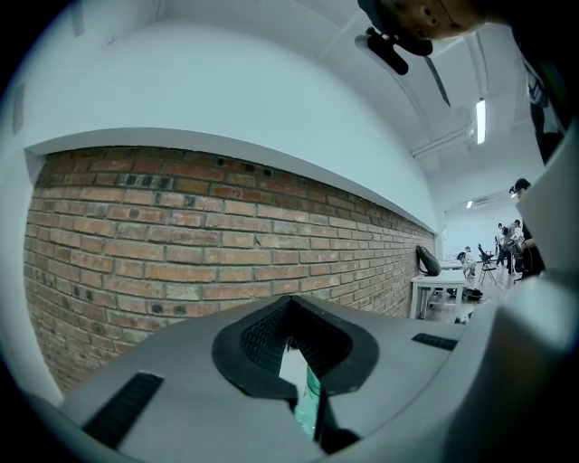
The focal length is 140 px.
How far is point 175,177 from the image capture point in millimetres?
373

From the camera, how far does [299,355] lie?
0.35m

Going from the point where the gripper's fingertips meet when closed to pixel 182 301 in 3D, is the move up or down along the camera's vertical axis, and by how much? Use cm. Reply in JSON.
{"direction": "down", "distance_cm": 16.8}

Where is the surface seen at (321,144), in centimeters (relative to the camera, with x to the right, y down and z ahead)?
(14.1, -37.7, 52.4)

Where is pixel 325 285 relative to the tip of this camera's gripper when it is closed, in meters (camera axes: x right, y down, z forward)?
(0.161, 0.200, 0.489)

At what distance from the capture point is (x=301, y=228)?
1.914ft

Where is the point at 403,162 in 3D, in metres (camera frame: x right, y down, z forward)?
(1.424, -0.854, 1.287)

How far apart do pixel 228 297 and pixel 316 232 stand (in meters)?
0.44

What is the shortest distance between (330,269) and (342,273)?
9.1 centimetres

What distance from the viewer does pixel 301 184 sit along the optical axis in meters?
0.62

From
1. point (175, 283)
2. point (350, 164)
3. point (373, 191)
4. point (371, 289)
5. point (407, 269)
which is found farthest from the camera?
point (407, 269)

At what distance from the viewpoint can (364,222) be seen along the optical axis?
0.82 m

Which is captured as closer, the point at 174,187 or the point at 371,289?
the point at 174,187

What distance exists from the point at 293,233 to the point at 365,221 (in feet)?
1.86

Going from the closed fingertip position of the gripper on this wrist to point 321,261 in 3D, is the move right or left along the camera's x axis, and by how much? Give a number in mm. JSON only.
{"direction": "right", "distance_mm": 142}

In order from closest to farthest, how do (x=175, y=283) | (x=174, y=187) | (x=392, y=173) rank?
1. (x=175, y=283)
2. (x=174, y=187)
3. (x=392, y=173)

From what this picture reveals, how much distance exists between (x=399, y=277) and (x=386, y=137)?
144.0 cm

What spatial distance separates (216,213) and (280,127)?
1.275 ft

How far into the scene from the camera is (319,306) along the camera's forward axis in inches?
3.41

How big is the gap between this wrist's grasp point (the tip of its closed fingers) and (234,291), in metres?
0.39

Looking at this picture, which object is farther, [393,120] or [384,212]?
[393,120]

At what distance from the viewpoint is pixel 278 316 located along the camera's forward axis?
8.5 cm

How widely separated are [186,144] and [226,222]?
29.5 centimetres

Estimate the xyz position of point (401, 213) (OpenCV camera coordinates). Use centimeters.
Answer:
(103.4, -15.9, 104.5)

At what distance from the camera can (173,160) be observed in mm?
370

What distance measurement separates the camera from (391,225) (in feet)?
3.42

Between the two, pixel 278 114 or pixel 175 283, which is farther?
pixel 278 114
